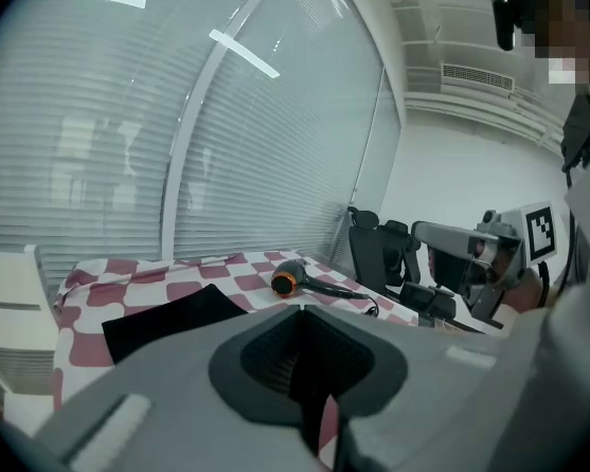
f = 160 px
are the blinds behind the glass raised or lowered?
Lowered
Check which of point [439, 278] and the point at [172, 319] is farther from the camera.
The point at [172, 319].
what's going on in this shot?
A gripper faces a table with a red and white checkered cloth, holding a hair dryer and a flat black item, with glass panels and blinds behind and another gripper-like device with a square marker on the right.
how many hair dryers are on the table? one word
One
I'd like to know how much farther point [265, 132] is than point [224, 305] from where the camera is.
Roughly 16.9 cm.
